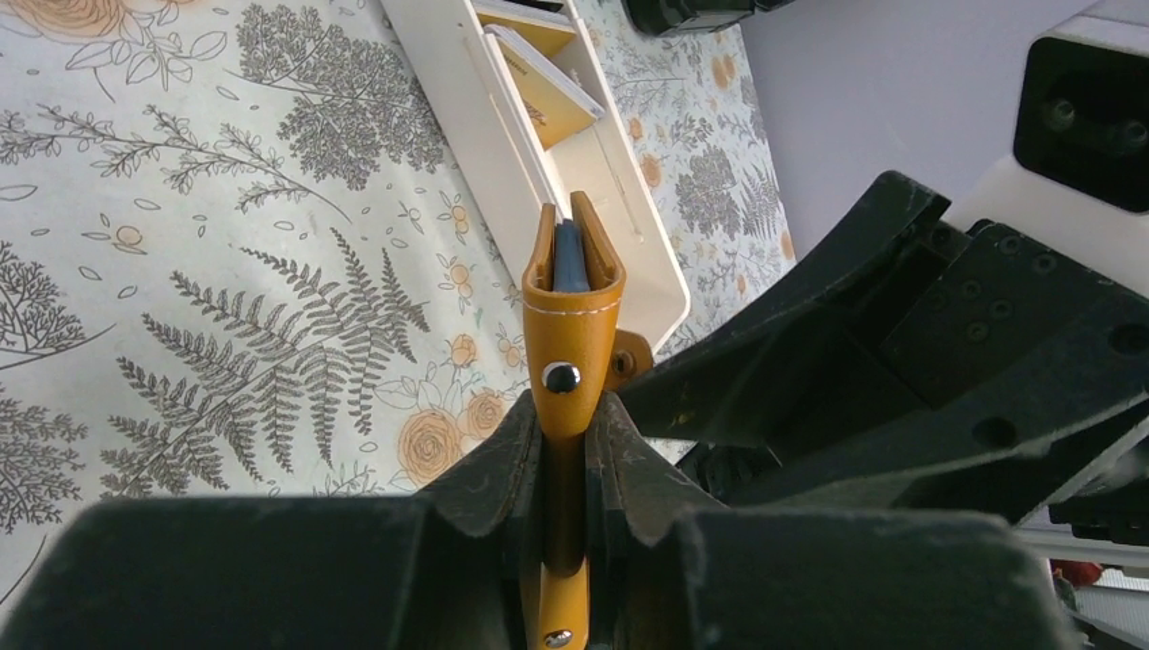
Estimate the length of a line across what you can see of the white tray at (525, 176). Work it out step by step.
Real size ≈ 10.6 cm
Edge pixels: (474, 196), (623, 126)
Size in the image = √((623 − 474)² + (196 − 126)²) = 165 px
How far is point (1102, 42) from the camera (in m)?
0.14
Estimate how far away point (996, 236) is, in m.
0.16
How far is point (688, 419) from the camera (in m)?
0.18
